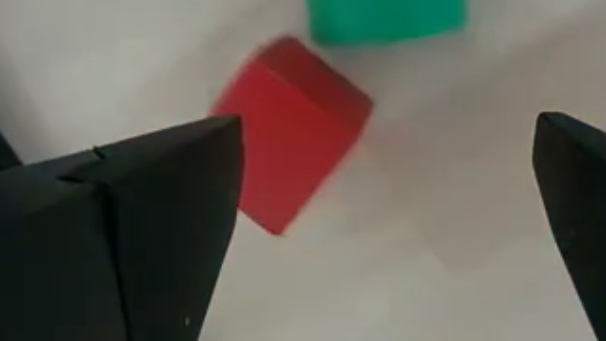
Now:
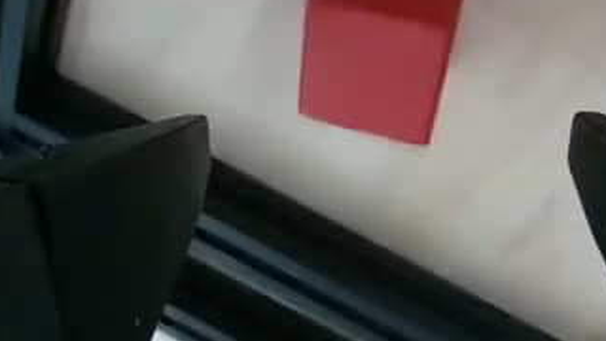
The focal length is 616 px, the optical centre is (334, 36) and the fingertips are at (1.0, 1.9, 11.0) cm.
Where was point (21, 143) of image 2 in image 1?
out of view
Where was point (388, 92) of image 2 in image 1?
[275, 171]
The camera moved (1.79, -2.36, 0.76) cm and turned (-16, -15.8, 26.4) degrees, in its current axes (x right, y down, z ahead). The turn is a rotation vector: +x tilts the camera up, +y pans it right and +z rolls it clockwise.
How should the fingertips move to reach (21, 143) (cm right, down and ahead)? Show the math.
In image 1: out of view, so can't triangulate
Depth by eye ≈ 18.4 cm
Right of the camera = (x - centre x) · depth / focal length = (21 - 334) · 18.4 / 616 = -9.3 cm
Down from the camera = (y - centre y) · depth / focal length = (143 - 36) · 18.4 / 616 = 3.2 cm
From the fingertips = (right, down, depth) - fingertips = (-9.3, 3.2, 18.4) - (1.0, 1.9, 11.0) = (-10.3, 1.3, 7.4) cm
Between the fingers? no
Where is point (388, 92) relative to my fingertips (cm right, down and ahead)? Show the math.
In image 1: (275, 171)
Lens distortion: small
Corrected for the turn = (275, 171) rotated by (16, 15.8, -26.4) degrees = (468, -24)
Disparity in y = -24 - 92 = -116 px
Pixels from centre = -24 - 36 = -60 px
Depth = (focal length · move down - pixels from centre · move ahead) / disparity = (616 · (-2.36) - (-60) · 0.76) / (-116) = (-1453.76 - (-45.6)) / (-116) = -1408.16 / (-116) = 12.1 cm
Right of the camera = (x - centre x) · depth / focal length = (388 - 334) · 12.1 / 616 = 1.1 cm
Down from the camera = (y - centre y) · depth / focal length = (92 - 36) · 12.1 / 616 = 1.1 cm
From the fingertips = (right, down, depth) - fingertips = (1.1, 1.1, 12.1) - (1.0, 1.9, 11.0) = (0.1, -0.8, 1.1) cm
Between the fingers? maybe
